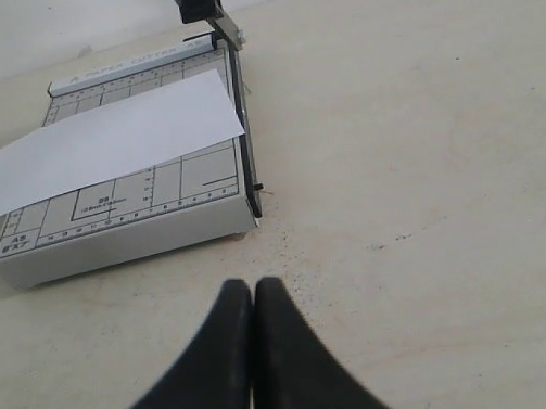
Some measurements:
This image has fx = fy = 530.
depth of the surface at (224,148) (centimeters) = 37.7
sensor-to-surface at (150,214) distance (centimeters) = 34.8
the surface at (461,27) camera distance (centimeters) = 47.3
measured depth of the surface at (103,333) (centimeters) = 34.0
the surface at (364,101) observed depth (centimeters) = 43.5
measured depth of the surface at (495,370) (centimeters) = 26.4
